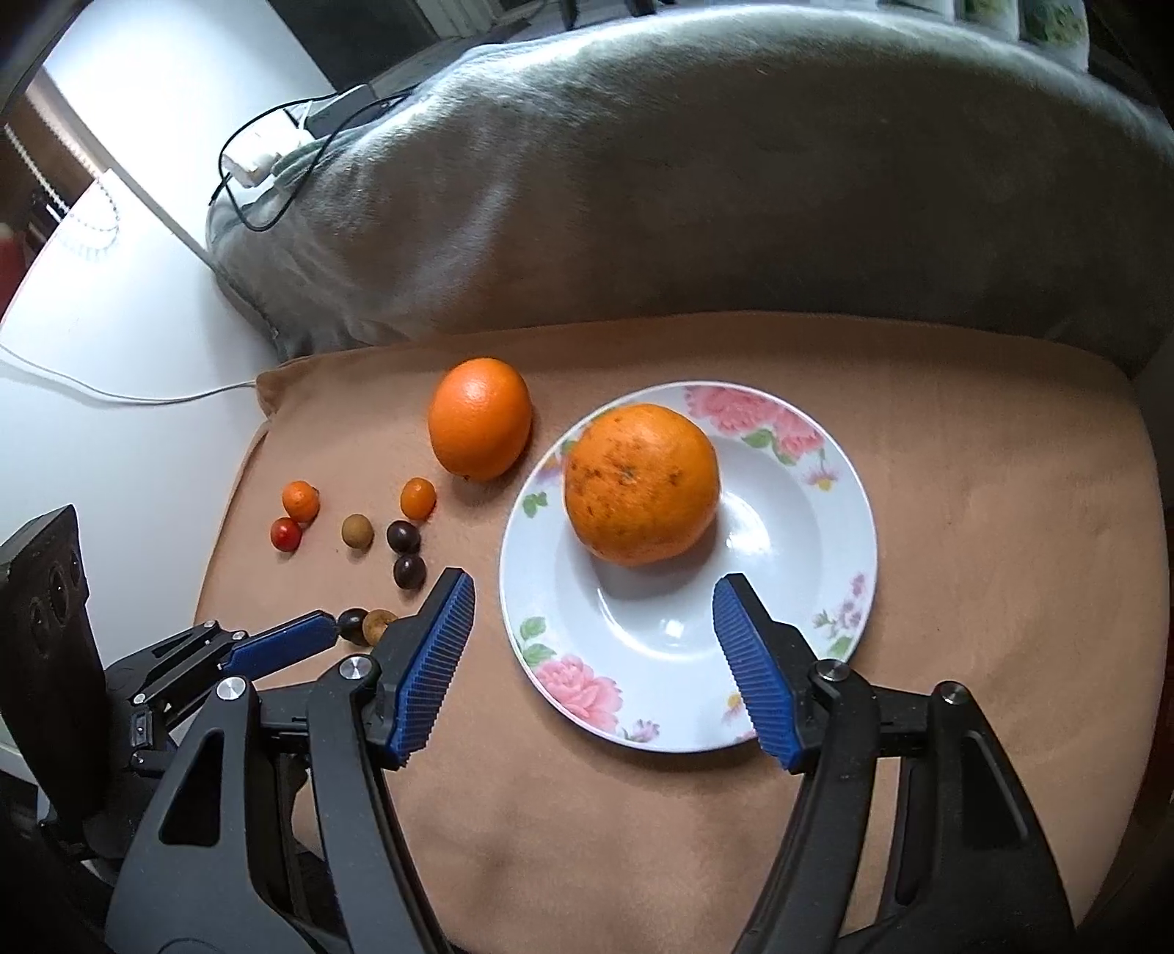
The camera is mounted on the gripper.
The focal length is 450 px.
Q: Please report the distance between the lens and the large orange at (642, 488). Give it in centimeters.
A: Around 18.6 cm.
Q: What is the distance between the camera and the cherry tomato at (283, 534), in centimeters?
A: 32.9 cm.
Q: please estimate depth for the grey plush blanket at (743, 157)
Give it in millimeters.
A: It's roughly 162 mm from the lens.
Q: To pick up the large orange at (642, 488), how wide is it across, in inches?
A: Around 2.7 in across.
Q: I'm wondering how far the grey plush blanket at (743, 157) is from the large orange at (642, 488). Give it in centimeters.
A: Straight line: 15.8 cm.
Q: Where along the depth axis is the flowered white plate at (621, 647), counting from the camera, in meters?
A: 0.209 m or so.
